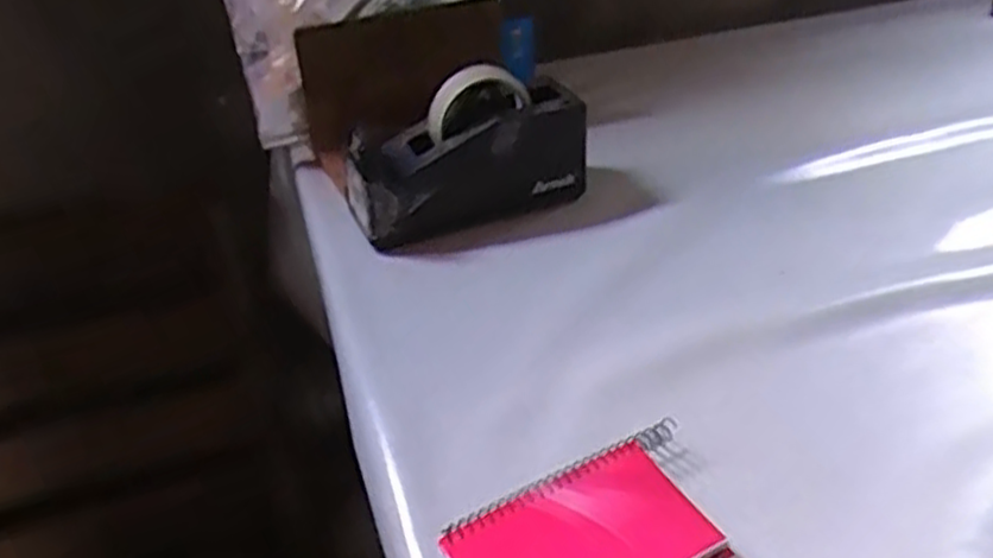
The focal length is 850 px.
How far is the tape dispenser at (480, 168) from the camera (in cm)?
73.4
